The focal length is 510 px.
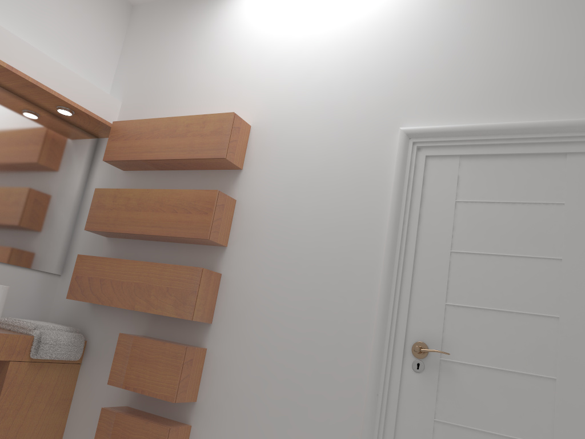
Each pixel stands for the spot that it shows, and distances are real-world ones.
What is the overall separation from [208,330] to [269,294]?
1.20 feet

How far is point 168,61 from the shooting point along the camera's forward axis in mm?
3119

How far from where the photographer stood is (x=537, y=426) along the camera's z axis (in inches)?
67.8

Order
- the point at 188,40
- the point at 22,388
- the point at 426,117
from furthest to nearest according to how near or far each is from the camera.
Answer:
the point at 188,40 → the point at 22,388 → the point at 426,117

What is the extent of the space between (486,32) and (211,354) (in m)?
1.91

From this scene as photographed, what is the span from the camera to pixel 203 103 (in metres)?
2.88

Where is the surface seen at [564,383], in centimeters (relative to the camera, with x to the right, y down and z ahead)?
(92, 55, 172)

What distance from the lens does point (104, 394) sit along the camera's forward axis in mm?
2629

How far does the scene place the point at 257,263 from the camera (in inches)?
95.2

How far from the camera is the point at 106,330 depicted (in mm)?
2744

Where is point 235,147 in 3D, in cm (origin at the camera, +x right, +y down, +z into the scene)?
(-29, -36, 256)

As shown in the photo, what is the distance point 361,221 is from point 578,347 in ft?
3.09

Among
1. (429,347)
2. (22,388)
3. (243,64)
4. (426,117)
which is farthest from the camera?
(243,64)

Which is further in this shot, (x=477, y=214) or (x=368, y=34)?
(x=368, y=34)

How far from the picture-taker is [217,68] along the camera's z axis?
2.91 metres

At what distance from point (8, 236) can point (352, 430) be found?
205 centimetres

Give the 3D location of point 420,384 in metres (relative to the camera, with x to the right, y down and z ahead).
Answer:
(0.49, 0.63, 1.93)

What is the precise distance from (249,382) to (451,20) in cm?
187

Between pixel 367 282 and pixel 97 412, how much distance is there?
1.58 metres

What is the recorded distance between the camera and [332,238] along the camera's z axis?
7.46 feet

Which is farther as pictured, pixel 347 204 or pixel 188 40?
pixel 188 40

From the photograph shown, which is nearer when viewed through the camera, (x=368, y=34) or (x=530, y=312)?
(x=530, y=312)

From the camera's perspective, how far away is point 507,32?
2.16 metres
